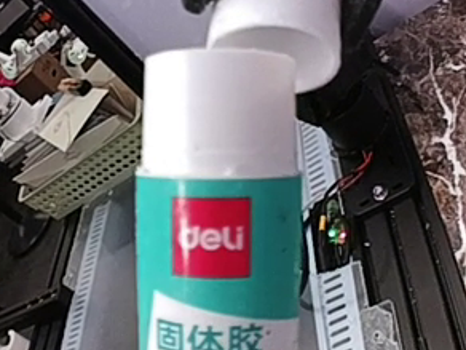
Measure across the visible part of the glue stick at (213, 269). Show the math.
Real size ~ 2.1 cm
Endpoints: (139, 269), (299, 269)
Size in pixels = 299 - 139 = 160 px
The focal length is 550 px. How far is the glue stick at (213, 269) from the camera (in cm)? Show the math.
Distance from the camera = focal length * real size / size in pixels = 550 * 2.1 / 160 = 7.2 cm
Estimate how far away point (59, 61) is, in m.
1.197
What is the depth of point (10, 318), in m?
0.725
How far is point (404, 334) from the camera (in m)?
0.373
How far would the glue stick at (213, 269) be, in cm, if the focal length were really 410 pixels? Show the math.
Distance from the camera = focal length * real size / size in pixels = 410 * 2.1 / 160 = 5.4 cm
